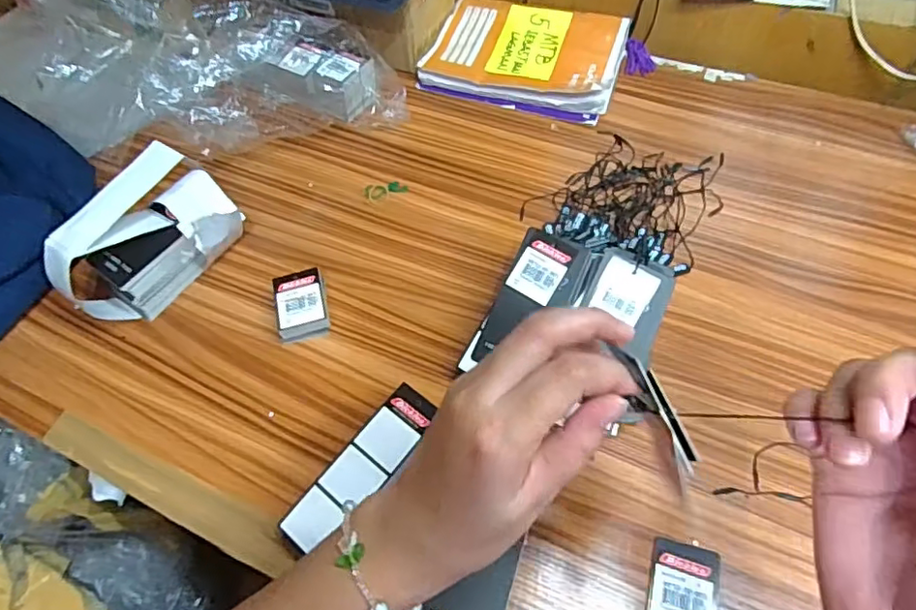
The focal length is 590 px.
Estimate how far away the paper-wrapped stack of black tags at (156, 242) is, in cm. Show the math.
Edges: (73, 304), (209, 175)
Actual size ≈ 15.1 cm
Size in the image = √((209 − 73)² + (304 − 175)²) = 187 px
Depth = focal length × actual size ÷ size in the image = 590 × 15.1 ÷ 187 = 47.6 cm
